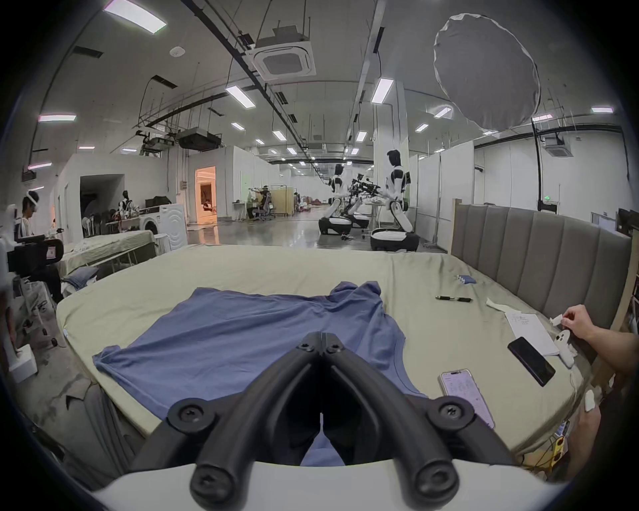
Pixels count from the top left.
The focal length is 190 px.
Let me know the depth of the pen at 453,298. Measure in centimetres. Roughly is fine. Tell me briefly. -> It's 53 cm away.
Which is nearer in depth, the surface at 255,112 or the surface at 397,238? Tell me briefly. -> The nearer one is the surface at 397,238.
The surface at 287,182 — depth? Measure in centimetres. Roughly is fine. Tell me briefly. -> 818 cm or so.
